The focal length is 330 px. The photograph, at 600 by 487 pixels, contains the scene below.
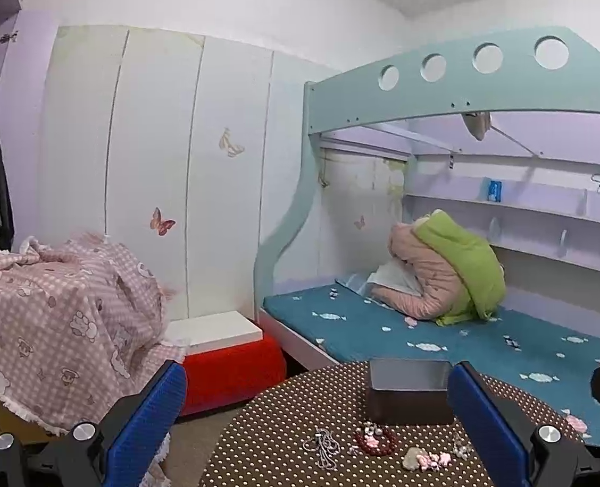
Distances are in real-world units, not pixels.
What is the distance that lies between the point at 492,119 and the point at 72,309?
5.104 ft

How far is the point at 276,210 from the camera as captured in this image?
177.9cm

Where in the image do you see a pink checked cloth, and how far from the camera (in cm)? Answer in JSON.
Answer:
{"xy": [51, 313], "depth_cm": 59.9}

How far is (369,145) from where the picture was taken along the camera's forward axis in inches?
78.56

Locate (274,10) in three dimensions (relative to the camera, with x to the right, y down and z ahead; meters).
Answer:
(-0.167, -1.380, 1.560)

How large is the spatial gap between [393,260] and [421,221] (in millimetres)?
275

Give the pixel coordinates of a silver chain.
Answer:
[325,449]

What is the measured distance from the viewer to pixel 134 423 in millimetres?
70

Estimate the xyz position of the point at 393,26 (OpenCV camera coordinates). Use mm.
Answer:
(691, -1712, 2054)

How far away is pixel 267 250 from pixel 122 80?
3.855ft

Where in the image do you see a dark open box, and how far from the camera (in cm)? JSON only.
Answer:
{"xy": [408, 391], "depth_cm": 41.2}

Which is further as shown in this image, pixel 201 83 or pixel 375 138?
pixel 375 138

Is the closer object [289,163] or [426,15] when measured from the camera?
[289,163]

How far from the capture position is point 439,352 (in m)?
1.197

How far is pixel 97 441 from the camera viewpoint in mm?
59

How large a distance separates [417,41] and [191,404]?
9.454 feet

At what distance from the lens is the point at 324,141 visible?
5.980 ft

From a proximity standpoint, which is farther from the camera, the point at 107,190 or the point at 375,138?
the point at 375,138

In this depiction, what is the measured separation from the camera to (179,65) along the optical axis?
1.354m

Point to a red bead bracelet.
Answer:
(376, 442)

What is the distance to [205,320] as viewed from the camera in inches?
61.80

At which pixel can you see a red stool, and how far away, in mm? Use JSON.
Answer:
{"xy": [232, 372], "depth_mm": 1359}
